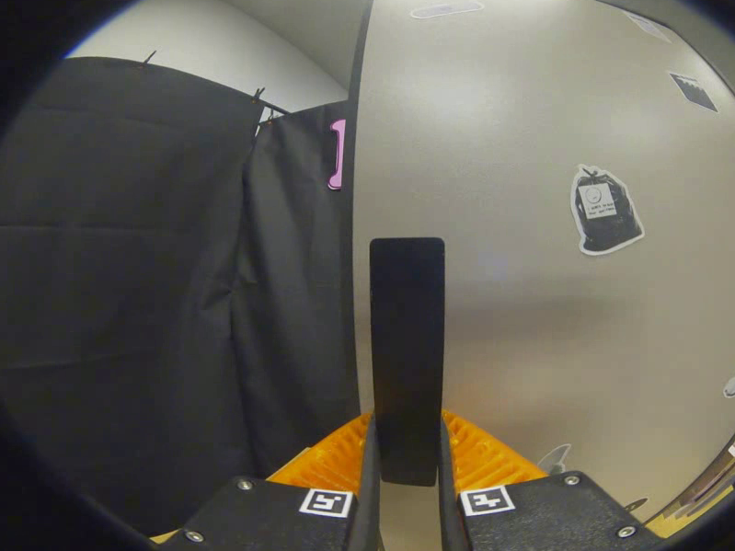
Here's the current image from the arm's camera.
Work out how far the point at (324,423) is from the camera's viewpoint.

Roughly 0.884 metres.

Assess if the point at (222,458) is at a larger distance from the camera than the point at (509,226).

Yes.

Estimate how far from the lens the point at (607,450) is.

Roughly 0.102 metres.

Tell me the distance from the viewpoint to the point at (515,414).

Roughly 0.126 metres.

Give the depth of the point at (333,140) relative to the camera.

Roughly 1.000 metres.

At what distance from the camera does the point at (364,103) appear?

Roughly 0.153 metres.

